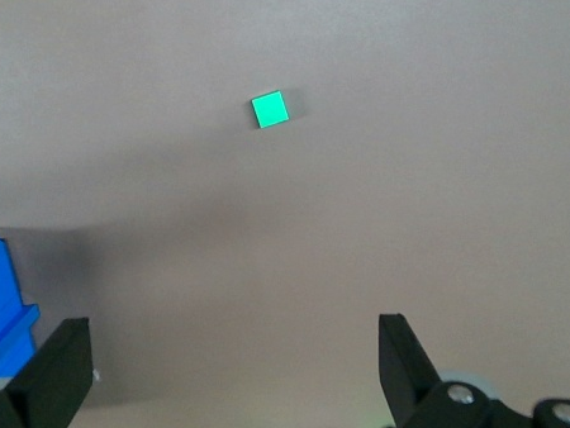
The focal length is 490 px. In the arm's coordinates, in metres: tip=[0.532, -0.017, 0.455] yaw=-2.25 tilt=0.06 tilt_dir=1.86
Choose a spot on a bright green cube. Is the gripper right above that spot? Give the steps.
Bright green cube: pixel (269, 107)
Spot straight below the gripper: (268, 133)
Gap right in the image ≈ 0.002 m
Gap up in the image ≈ 0.035 m
Image right, in the arm's axes = (cos(yaw), sin(yaw)) = (cos(-2.25), sin(-2.25)) = (-0.628, -0.778)
Image up, in the arm's axes = (-sin(yaw), cos(yaw)) = (0.778, -0.628)
Move = gap right × image right + gap up × image up = 0.002 × (-0.628, -0.778) + 0.035 × (0.778, -0.628) = (0.026, -0.024) m
New position = tip + move = (0.532, -0.017) + (0.026, -0.024) = (0.558, -0.041) m
Length of the move = √(0.026² + (-0.024)²) = 0.035 m
Lined up (within 0.02 m)? 0.035 ≥ 0.02, so no
